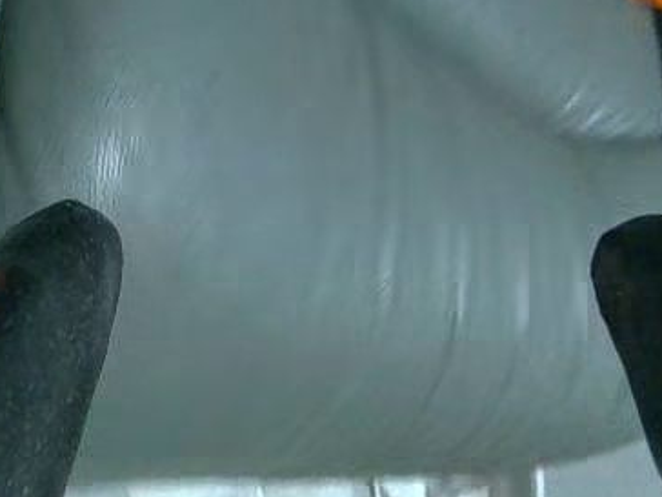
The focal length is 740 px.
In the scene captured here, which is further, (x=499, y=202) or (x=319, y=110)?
(x=499, y=202)

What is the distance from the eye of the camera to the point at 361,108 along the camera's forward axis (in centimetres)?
29.9

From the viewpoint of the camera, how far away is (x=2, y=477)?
2.47 inches

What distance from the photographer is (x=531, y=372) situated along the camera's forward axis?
38.4 cm

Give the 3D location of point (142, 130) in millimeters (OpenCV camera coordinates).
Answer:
(-57, -36, 218)

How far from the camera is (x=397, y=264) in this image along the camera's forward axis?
11.66 inches

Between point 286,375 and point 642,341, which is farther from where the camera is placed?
point 286,375

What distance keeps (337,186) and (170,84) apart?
7.6 cm

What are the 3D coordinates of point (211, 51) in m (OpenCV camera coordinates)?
(-0.041, -0.067, 0.246)

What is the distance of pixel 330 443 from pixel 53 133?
7.45 inches

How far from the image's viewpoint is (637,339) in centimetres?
9.4

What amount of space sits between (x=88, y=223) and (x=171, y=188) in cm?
12.9

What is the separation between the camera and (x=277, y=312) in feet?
0.826

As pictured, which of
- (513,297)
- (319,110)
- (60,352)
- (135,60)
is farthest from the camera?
(513,297)

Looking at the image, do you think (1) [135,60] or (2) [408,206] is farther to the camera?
(2) [408,206]

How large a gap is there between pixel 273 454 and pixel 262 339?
0.273ft

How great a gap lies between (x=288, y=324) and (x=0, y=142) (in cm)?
11.1

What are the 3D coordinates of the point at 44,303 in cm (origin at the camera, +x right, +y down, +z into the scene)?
(-2.9, 0.5, 7.3)

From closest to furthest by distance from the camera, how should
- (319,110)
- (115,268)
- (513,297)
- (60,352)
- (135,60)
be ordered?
(60,352) → (115,268) → (135,60) → (319,110) → (513,297)

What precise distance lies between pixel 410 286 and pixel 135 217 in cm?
13.0

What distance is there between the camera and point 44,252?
0.080 metres

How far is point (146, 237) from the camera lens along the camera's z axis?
21.1 cm

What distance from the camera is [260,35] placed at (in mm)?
269
